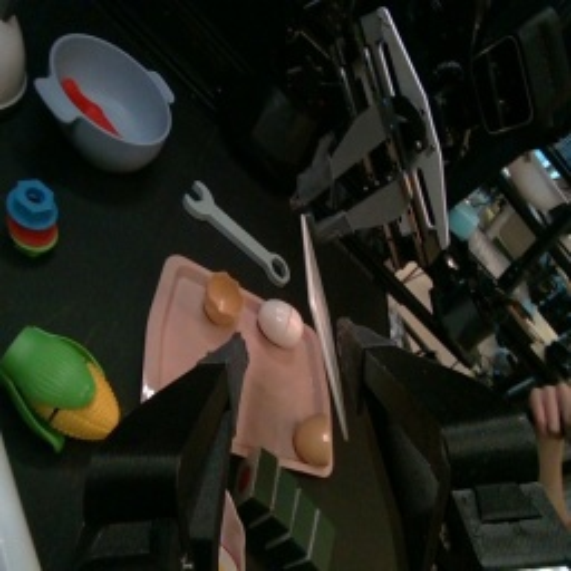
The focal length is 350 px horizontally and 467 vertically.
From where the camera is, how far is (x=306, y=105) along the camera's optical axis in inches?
22.85

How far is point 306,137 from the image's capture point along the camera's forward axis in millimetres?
601

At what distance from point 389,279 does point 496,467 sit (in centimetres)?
68.8

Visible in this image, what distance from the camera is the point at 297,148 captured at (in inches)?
23.81

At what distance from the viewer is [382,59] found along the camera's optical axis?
22.8 cm

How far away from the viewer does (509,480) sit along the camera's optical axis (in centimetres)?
7.2

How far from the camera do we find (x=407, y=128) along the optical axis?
22.0 centimetres

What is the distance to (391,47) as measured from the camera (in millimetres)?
224

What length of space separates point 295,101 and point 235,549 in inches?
19.35

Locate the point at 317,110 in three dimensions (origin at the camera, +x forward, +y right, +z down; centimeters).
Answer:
(58.8, 5.3, -22.5)

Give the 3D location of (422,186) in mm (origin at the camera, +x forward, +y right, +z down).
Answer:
(224, 87, -49)

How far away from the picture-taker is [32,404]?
0.243 metres

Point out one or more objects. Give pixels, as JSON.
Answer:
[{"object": "grey wrench", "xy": [239, 233]}, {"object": "green-and-yellow vegetable", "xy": [61, 384]}, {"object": "grey bowl", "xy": [105, 101]}]
